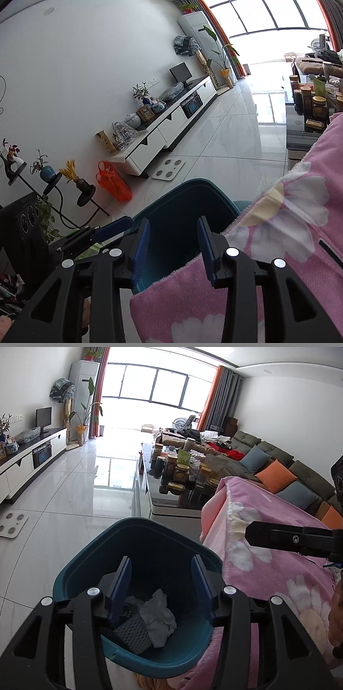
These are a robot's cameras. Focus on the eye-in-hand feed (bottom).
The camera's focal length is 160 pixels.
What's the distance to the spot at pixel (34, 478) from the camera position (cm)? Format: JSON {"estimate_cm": 132.7}
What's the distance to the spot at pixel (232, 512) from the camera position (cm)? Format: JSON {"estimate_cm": 27.5}
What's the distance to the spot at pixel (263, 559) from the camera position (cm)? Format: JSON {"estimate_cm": 18.7}
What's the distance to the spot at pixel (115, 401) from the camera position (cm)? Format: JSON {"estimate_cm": 359.2}
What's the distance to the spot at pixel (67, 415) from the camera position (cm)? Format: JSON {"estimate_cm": 197.3}
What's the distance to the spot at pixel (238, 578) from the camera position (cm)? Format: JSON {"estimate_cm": 16.3}
